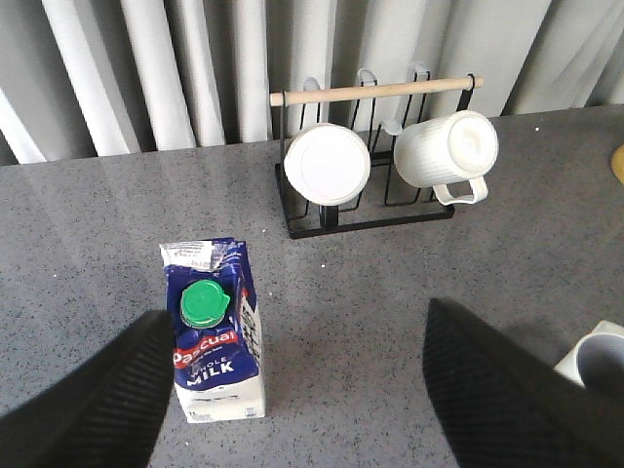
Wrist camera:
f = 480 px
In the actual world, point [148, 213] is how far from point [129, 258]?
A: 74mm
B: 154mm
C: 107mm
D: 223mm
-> A
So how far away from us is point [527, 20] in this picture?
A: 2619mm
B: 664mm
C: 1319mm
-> B
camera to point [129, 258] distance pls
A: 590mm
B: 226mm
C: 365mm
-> A
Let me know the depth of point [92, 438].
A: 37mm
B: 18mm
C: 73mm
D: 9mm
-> C
